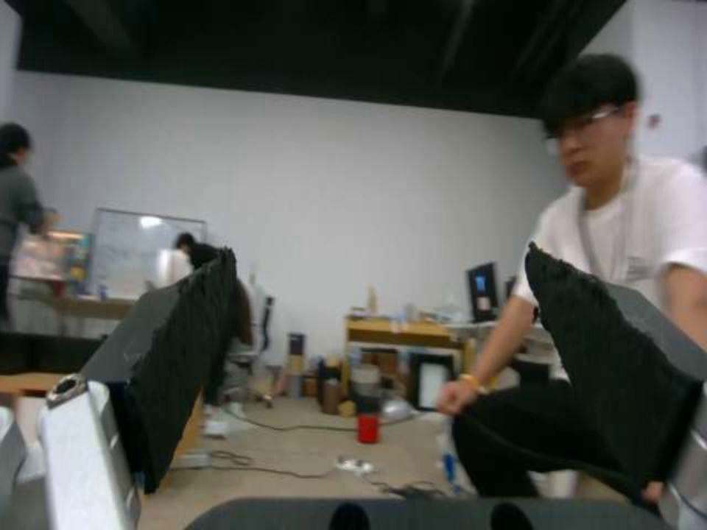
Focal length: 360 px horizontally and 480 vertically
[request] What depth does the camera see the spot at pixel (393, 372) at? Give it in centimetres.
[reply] 435.3 centimetres
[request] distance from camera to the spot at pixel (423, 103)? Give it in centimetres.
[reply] 499.5 centimetres
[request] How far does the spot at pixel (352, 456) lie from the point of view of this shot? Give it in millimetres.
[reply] 2477 millimetres
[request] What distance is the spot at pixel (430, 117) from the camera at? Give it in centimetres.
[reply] 487.2 centimetres
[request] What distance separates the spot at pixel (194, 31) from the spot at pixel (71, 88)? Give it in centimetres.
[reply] 167.0 centimetres
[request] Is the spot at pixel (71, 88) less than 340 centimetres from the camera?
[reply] no
